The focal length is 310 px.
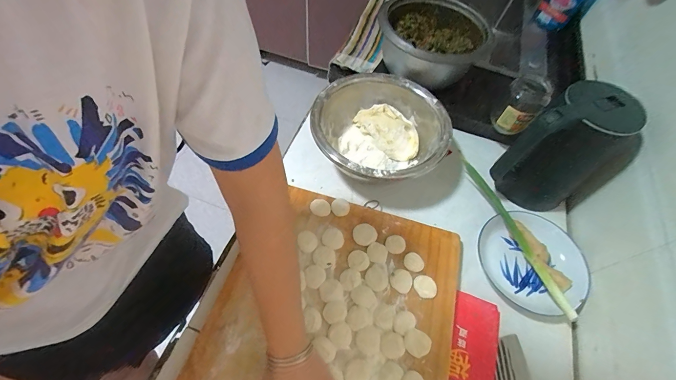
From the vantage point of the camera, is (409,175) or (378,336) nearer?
(378,336)

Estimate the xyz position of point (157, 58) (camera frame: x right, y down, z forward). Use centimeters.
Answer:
(-12.1, -8.8, 20.9)

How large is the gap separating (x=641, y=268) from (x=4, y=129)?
739 millimetres

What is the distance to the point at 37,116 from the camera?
6.97 inches

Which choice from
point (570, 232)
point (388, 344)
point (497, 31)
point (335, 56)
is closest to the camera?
point (388, 344)

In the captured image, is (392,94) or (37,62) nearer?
(37,62)

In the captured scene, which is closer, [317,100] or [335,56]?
[317,100]

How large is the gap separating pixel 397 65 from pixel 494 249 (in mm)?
444

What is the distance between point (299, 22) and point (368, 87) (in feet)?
3.75

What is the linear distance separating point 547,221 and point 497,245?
11.0 cm

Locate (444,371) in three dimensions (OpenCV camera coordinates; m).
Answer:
(0.159, 0.270, 0.464)

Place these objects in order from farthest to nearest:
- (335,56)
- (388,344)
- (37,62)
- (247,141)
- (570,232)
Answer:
(335,56), (570,232), (388,344), (247,141), (37,62)

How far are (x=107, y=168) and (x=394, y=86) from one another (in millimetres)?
597

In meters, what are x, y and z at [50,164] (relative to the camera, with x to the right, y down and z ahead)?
(-0.182, -0.016, 0.197)

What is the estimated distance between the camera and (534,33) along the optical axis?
0.93 metres

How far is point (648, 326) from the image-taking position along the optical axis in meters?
0.46

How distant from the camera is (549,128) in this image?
1.599ft

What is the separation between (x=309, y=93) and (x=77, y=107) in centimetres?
168.7

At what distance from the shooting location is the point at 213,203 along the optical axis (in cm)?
136.7

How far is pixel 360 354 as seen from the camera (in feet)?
1.53

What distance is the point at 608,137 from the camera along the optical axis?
0.47 meters

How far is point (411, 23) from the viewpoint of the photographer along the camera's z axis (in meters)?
0.78

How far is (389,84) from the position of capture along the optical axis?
2.327 feet
